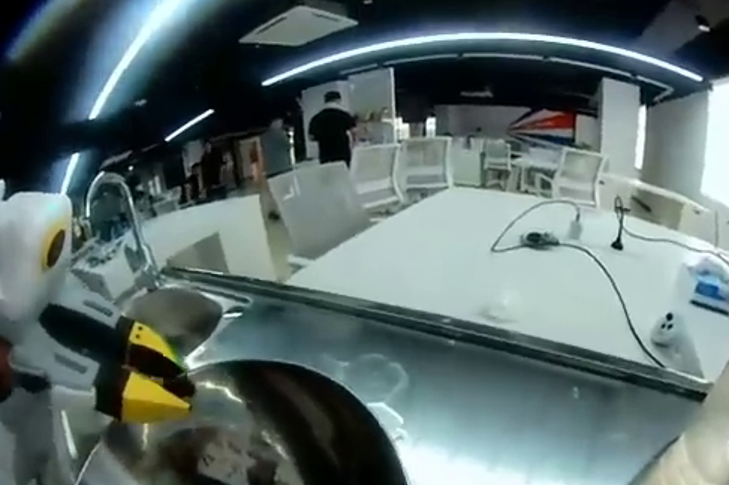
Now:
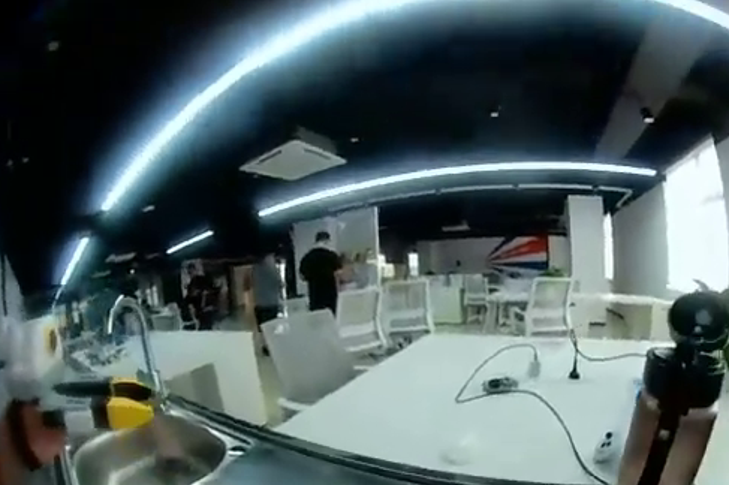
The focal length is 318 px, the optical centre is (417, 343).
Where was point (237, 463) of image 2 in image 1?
[234, 326]
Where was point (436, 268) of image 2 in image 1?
[455, 131]
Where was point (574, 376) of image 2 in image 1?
[617, 246]
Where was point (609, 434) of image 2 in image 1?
[670, 316]
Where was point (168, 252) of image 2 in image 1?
[167, 139]
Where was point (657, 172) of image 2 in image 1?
[704, 80]
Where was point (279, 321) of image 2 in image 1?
[288, 177]
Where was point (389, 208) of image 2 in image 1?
[406, 70]
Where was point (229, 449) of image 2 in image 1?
[226, 312]
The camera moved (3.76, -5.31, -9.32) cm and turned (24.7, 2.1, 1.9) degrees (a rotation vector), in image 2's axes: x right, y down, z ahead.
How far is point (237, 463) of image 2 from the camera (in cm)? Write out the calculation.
In image 1: (234, 326)
Lens distortion: too large to triangulate
Depth by eye ~ 43.8 cm
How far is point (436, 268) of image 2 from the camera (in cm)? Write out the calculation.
In image 1: (455, 131)
Lens distortion: too large to triangulate
Depth by eye ~ 547.4 cm
